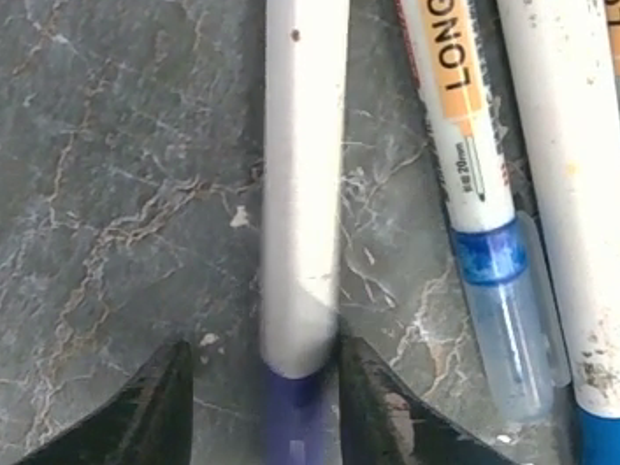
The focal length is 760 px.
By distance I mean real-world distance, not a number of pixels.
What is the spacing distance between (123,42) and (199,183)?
27mm

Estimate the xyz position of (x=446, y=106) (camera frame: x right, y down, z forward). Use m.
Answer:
(0.022, -0.020, 0.125)

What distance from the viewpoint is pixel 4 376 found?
149 millimetres

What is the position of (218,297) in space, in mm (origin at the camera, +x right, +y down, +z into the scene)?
(-18, 13, 145)

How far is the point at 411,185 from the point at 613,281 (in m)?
0.039

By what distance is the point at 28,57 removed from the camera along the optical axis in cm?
12.7

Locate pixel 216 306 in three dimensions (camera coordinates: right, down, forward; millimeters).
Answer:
(-18, 14, 146)

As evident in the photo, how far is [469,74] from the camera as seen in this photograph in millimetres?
123

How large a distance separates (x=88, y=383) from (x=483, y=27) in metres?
0.100

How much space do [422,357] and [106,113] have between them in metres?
0.077

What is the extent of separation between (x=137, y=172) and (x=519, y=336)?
76 millimetres

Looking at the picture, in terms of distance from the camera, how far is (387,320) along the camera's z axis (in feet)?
0.487

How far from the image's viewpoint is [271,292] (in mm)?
138

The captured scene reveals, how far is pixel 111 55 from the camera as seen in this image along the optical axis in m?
0.127

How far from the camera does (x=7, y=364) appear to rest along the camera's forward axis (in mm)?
148

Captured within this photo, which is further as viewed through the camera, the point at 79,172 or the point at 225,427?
the point at 225,427

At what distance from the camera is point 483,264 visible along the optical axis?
0.444ft

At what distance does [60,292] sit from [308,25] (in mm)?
69

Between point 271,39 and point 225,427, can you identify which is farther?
point 225,427

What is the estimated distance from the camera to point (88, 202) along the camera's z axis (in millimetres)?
137

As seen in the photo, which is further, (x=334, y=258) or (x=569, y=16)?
(x=334, y=258)
